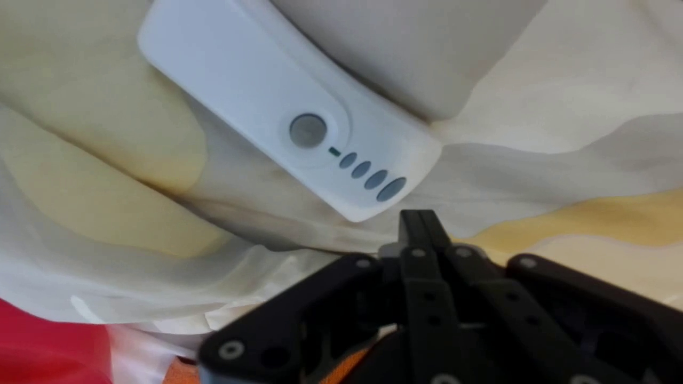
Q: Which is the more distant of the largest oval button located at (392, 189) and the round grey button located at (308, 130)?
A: The largest oval button is the farther one.
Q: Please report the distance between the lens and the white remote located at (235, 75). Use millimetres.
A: Around 145 mm.
